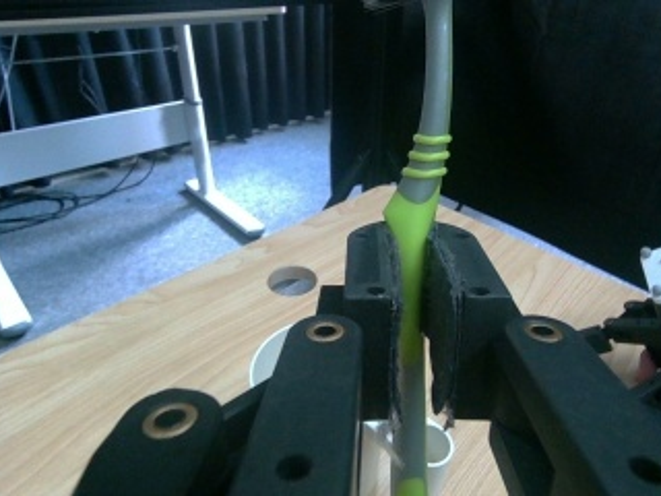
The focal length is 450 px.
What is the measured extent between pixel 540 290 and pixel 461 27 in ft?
3.70

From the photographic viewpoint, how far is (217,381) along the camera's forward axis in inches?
13.97

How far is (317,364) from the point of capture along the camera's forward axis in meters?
0.07

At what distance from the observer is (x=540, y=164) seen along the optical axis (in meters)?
1.26

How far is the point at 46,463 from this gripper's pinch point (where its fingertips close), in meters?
0.30

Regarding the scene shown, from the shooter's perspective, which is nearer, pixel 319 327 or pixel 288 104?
pixel 319 327

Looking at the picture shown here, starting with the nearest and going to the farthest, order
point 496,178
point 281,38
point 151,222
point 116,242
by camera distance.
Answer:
1. point 496,178
2. point 116,242
3. point 151,222
4. point 281,38

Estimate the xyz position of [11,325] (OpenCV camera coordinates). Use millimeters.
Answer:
(-839, 205, 1247)

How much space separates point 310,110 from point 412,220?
2.73 meters

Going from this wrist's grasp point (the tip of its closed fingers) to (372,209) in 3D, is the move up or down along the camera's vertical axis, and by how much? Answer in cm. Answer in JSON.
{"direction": "up", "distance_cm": 5.7}

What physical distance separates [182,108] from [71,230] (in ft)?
1.97

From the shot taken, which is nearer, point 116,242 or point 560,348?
point 560,348

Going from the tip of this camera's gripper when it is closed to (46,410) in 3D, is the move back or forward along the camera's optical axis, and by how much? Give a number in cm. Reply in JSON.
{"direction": "forward", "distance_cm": 22.2}

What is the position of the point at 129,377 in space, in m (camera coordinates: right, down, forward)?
(-0.155, 0.100, 0.358)

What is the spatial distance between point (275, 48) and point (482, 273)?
253.4 cm

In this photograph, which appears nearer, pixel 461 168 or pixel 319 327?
pixel 319 327

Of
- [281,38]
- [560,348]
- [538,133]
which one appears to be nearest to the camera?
[560,348]

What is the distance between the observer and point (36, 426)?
1.061ft

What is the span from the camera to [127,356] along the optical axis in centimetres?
37.6

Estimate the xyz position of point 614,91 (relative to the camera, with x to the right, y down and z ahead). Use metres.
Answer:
(0.703, -0.386, 1.050)

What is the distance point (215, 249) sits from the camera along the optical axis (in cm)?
160.5

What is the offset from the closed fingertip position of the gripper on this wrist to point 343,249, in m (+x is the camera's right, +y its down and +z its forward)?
(-0.002, -0.006, 0.395)

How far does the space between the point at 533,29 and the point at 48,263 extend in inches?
64.42

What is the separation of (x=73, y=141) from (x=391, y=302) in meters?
1.70

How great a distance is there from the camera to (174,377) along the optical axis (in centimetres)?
35.8

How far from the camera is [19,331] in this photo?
1268 millimetres

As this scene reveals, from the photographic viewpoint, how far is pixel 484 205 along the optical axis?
4.774ft
